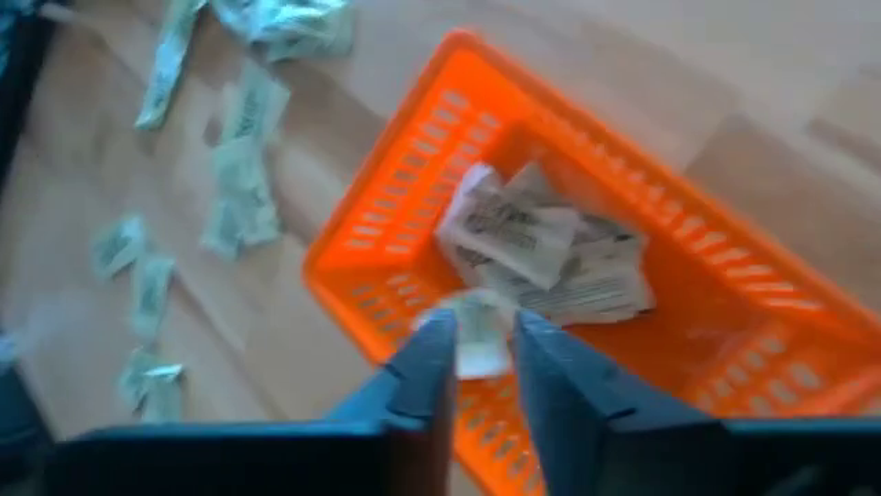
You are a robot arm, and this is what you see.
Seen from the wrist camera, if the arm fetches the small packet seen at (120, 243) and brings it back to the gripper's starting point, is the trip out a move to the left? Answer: Yes.
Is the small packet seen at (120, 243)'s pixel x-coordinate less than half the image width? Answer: Yes.
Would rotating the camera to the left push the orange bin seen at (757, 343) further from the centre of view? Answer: Yes.
